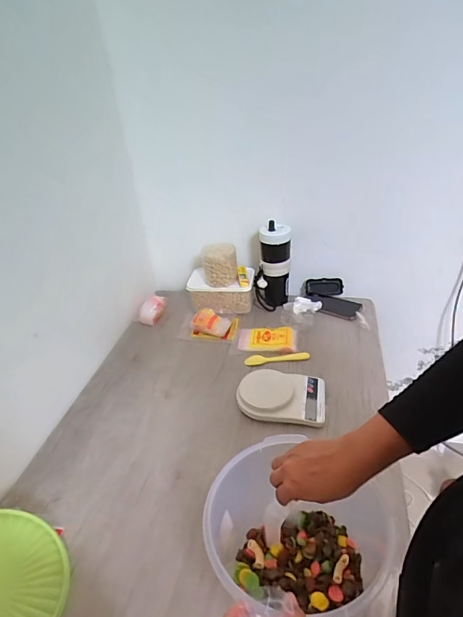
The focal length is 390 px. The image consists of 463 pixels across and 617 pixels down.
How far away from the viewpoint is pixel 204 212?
108.0 cm

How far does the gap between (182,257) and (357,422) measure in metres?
0.717

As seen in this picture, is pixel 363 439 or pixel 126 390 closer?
pixel 363 439

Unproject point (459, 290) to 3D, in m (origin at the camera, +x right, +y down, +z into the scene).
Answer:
(0.702, -0.055, 1.205)

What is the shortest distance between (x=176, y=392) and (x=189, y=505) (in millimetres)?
263

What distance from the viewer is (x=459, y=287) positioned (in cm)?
120.3

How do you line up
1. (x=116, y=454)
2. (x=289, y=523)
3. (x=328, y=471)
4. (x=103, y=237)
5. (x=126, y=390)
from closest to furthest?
(x=328, y=471)
(x=289, y=523)
(x=116, y=454)
(x=126, y=390)
(x=103, y=237)

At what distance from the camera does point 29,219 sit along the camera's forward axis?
1.092 m

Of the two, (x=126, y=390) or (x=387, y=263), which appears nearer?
(x=126, y=390)

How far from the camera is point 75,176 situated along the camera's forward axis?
39.91 inches

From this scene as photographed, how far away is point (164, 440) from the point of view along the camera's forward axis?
2.511 feet

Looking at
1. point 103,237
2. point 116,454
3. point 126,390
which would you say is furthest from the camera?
point 103,237

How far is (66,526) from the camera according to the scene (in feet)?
2.134

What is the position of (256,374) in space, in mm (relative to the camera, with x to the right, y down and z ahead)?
(56, 145, 862)

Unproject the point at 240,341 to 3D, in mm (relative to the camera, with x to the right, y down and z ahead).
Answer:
(24, 86, 1024)

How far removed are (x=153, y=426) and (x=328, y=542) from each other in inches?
15.25

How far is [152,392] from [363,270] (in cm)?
80.4

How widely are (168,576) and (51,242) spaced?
36.63 inches

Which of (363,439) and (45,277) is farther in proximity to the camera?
(45,277)

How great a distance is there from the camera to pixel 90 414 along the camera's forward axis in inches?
33.28

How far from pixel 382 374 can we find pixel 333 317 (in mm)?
221

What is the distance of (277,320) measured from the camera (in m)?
1.065

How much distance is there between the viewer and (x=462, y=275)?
1.192m
